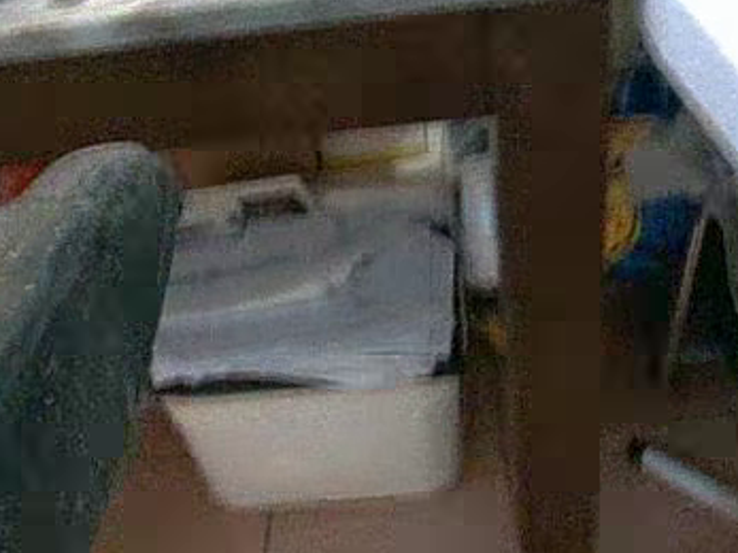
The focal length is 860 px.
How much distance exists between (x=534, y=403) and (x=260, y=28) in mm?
337

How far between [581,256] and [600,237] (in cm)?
1.8

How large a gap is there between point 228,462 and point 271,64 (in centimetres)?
65.0

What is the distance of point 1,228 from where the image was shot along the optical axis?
79mm

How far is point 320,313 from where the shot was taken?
2.988 ft

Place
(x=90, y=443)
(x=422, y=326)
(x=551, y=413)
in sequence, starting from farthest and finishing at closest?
1. (x=422, y=326)
2. (x=551, y=413)
3. (x=90, y=443)

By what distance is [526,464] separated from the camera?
0.663 meters

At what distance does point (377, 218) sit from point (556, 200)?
511 mm

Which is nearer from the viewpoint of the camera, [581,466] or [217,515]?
[581,466]

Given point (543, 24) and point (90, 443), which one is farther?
point (543, 24)

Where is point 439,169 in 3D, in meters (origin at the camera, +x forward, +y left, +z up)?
(1.047, -0.085, 0.133)

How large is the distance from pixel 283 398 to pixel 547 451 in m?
0.338

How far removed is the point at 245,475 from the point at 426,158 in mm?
427

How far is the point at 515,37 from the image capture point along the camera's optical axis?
16.53 inches

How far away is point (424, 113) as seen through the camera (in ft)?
1.506

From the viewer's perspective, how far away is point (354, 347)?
87.6 cm

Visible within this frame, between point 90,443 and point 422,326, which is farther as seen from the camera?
point 422,326

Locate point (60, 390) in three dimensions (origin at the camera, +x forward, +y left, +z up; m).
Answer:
(0.071, 0.025, -0.009)

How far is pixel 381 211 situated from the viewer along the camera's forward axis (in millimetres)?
1002

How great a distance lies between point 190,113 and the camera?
460mm

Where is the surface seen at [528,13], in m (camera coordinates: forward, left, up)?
(0.407, -0.077, 0.128)

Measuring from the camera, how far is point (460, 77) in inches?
17.33

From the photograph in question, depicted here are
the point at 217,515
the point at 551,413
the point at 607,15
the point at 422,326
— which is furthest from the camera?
the point at 217,515
